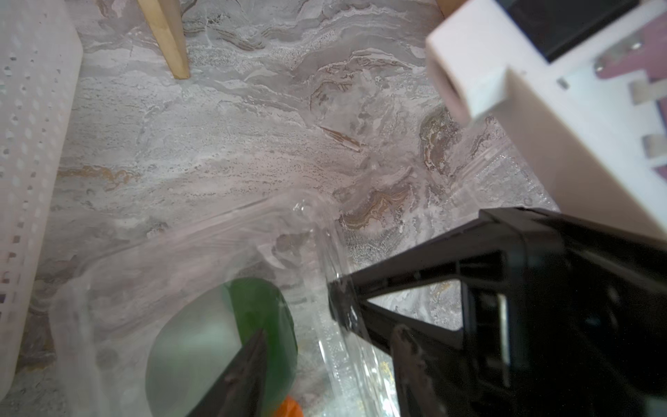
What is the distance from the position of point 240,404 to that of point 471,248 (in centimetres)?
8.5

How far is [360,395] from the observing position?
19.1cm

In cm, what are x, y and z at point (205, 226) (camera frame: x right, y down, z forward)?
(-10.9, 1.7, 20.4)

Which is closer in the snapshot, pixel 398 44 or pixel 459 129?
pixel 459 129

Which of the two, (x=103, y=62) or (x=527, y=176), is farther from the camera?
(x=527, y=176)

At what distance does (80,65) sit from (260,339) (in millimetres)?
289

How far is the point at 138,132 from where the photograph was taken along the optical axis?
216mm

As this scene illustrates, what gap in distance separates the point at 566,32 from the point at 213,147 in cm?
24.1

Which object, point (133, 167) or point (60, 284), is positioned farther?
point (133, 167)

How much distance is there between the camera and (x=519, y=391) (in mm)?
70

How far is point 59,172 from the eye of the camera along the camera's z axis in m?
0.19

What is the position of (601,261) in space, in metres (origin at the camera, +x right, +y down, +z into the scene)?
(0.075, 0.015, 0.065)

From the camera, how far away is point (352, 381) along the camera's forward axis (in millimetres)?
193

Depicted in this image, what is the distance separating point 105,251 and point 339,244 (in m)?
0.19

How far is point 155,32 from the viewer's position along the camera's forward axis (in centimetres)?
19.4

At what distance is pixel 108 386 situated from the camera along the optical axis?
0.527 ft

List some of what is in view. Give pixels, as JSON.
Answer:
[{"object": "clear plastic container", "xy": [202, 260]}]

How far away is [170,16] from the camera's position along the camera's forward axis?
20.3 cm
